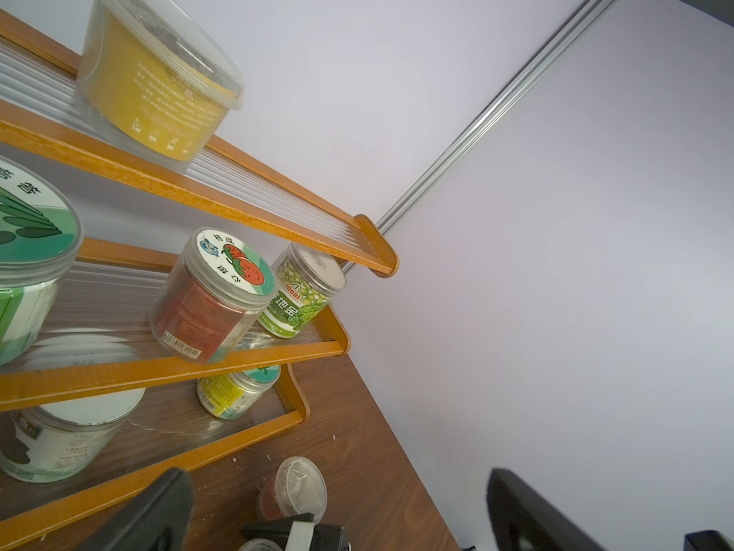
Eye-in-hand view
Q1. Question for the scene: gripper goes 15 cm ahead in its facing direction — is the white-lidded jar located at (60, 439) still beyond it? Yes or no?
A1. no

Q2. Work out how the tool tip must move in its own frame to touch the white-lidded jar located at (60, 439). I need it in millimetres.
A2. 208 mm to the left / 108 mm down / 101 mm forward

